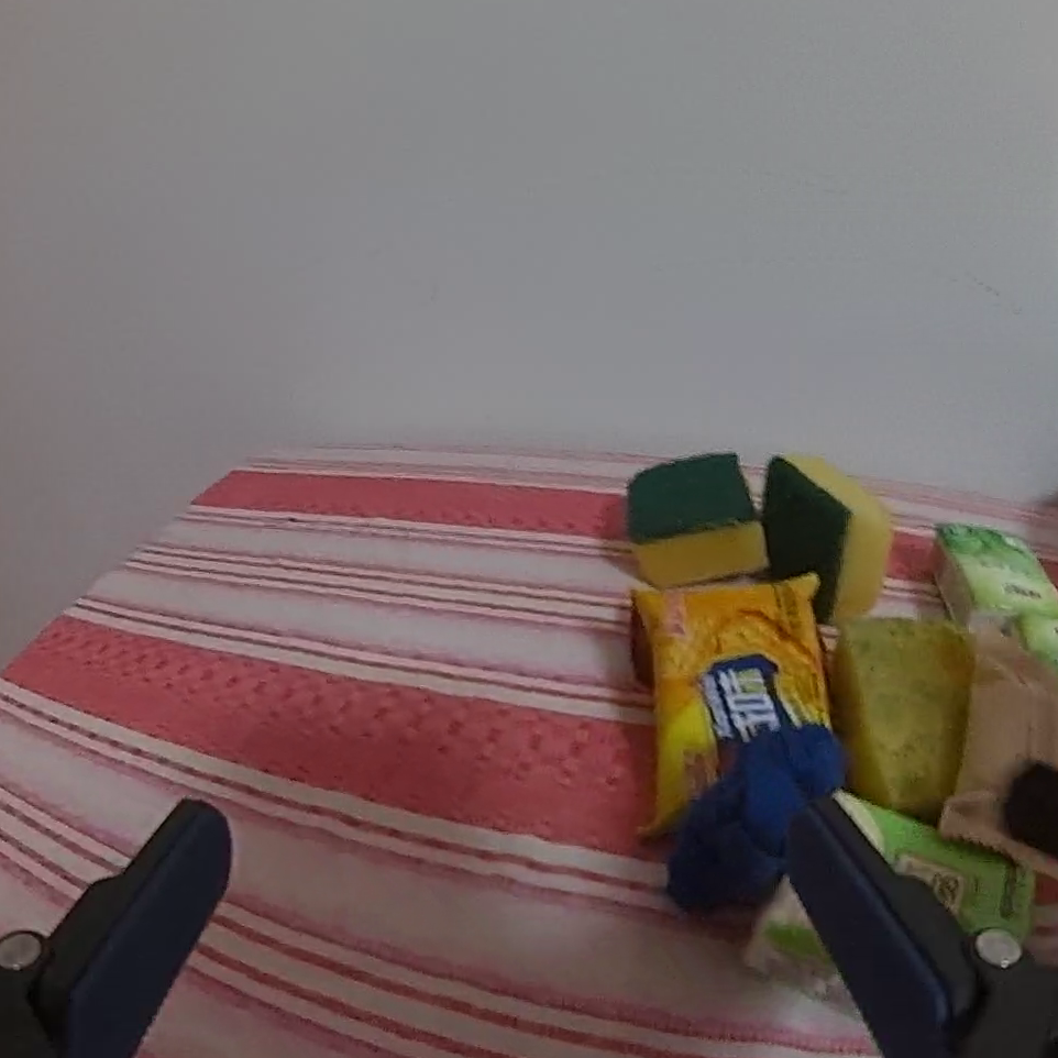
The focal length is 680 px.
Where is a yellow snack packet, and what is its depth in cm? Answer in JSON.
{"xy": [736, 653], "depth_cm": 19.4}
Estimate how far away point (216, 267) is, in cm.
40.7
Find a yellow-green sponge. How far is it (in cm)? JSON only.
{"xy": [693, 520], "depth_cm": 26.7}
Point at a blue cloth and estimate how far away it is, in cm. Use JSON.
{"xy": [730, 858], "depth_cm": 15.0}
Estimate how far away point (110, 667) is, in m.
0.254
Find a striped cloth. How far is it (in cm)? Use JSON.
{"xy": [443, 1046], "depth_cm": 13.9}
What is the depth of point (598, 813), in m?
0.193
